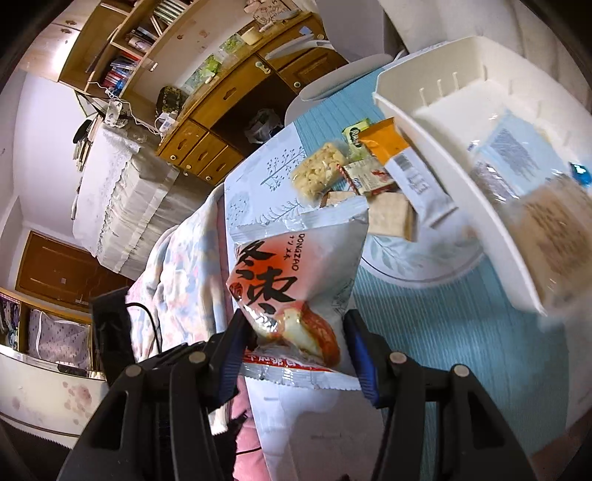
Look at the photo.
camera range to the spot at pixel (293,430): 24.1cm
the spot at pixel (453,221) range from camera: 20.2cm
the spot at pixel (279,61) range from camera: 78.8cm
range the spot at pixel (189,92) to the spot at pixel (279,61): 83.6cm
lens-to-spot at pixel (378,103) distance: 21.5cm
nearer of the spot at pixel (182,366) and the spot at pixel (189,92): the spot at pixel (182,366)
